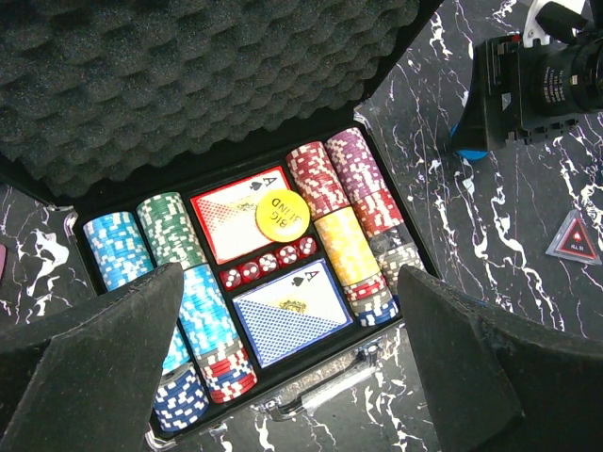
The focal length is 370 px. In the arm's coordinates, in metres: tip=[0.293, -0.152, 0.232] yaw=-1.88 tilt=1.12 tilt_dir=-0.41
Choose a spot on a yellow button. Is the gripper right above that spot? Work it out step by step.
Yellow button: at (281, 212)
Spot straight below the gripper: (244, 297)
Gap right in the picture ≈ 0.030 m
Gap up in the picture ≈ 0.078 m
Picture right, in the arm's axes = (cos(yaw), sin(yaw)) = (cos(-1.88), sin(-1.88)) = (-0.304, -0.953)
Picture up, in the arm's axes = (-sin(yaw), cos(yaw)) = (0.953, -0.304)
Move = gap right · picture right + gap up · picture up = 0.030 · (-0.304, -0.953) + 0.078 · (0.953, -0.304) = (0.065, -0.052) m
Target = tip + move = (0.293, -0.152) + (0.065, -0.052) = (0.358, -0.204) m
Distance to move = √(0.065² + (-0.052)²) = 0.083 m
Lined up (within 0.02 m)? 0.083 ≥ 0.02, so no
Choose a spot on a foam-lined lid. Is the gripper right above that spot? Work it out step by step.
Foam-lined lid: at (124, 91)
Spot straight below the gripper: (244, 297)
Gap right in the picture ≈ -0.086 m
Gap up in the picture ≈ 0.109 m
Picture right, in the arm's axes = (cos(yaw), sin(yaw)) = (cos(-1.88), sin(-1.88)) = (-0.304, -0.953)
Picture up, in the arm's axes = (-sin(yaw), cos(yaw)) = (0.953, -0.304)
Move = gap right · picture right + gap up · picture up = -0.086 · (-0.304, -0.953) + 0.109 · (0.953, -0.304) = (0.130, 0.049) m
Target = tip + move = (0.293, -0.152) + (0.130, 0.049) = (0.423, -0.103) m
Distance to move = √(0.130² + 0.049²) = 0.139 m
Lined up (within 0.02 m)? 0.139 ≥ 0.02, so no
